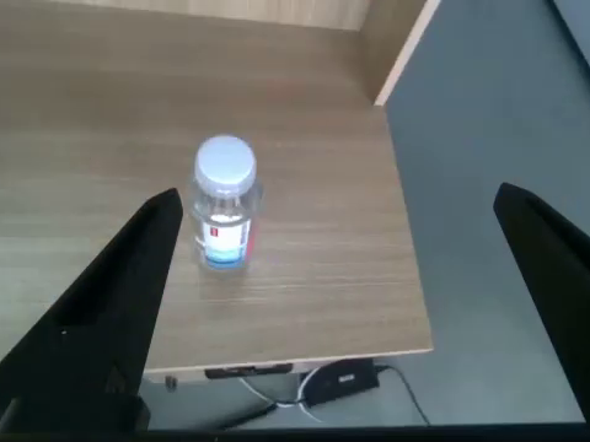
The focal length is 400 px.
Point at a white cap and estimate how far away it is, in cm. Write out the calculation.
Pixel: (225, 163)
Opposite edges: (224, 135), (224, 197)
Size in pixels = 197 - 135 = 62 px
Physical size ≈ 4.7 cm
Distance from the camera = focal length × physical size / size in pixels = 400 × 4.7 / 62 = 30.3 cm
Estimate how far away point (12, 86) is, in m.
0.457
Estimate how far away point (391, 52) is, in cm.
53.9
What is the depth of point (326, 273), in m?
0.463
